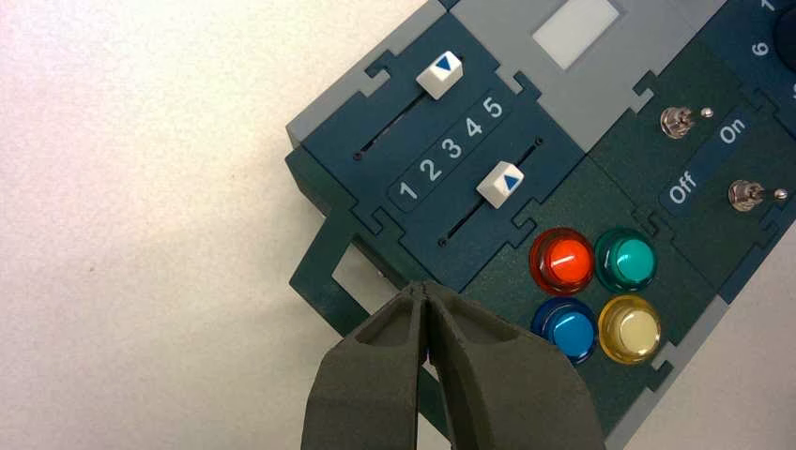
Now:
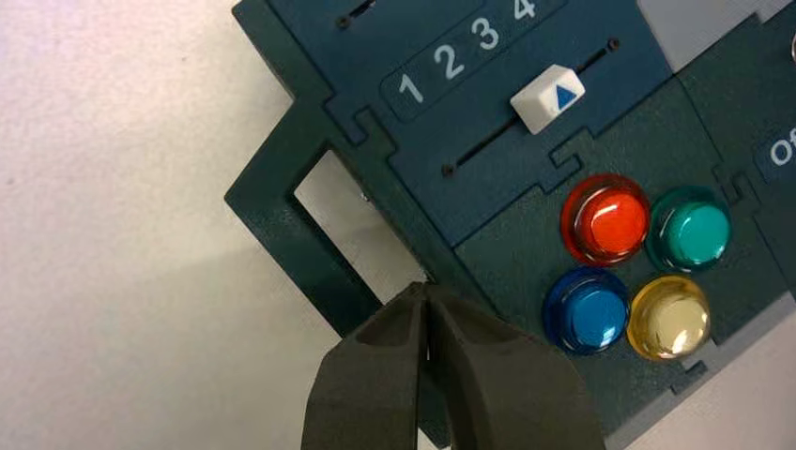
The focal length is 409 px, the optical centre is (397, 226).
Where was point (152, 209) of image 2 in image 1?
[198, 290]
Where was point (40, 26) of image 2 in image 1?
[133, 156]
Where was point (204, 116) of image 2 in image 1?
[245, 218]
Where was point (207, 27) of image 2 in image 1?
[253, 152]
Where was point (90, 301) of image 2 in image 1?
[139, 369]
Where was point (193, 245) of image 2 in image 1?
[228, 320]
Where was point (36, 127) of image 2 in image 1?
[118, 227]
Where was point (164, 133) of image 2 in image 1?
[213, 231]
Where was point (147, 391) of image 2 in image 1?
out of view
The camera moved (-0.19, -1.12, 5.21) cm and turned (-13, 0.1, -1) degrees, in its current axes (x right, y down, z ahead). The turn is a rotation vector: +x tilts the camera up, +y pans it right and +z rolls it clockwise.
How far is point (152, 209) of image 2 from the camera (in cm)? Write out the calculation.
Match in image 1: (198, 290)
Lens distortion: small
With the camera's turn undone = (198, 290) rotated by (13, -0.1, 1) degrees = (199, 193)
Parallax in x = 199 - 152 = 47 px
Pixels from centre = 199 - 397 = -198 px
Depth = (focal length · move right - pixels from centre · move ahead) / parallax = (409 · (-0.19) - (-198) · 5.21) / 47 = (-77.71 - (-1031.58)) / 47 = 953.87 / 47 = 20.3 cm
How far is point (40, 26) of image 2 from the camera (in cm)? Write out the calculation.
Match in image 1: (133, 156)
Lens distortion: small
With the camera's turn undone = (133, 156) rotated by (13, -0.1, 1) degrees = (116, 50)
Parallax in x = 116 - 40 = 76 px
Pixels from centre = 116 - 397 = -281 px
Depth = (focal length · move right - pixels from centre · move ahead) / parallax = (409 · (-0.19) - (-281) · 5.21) / 76 = (-77.71 - (-1464.01)) / 76 = 1386.3 / 76 = 18.2 cm
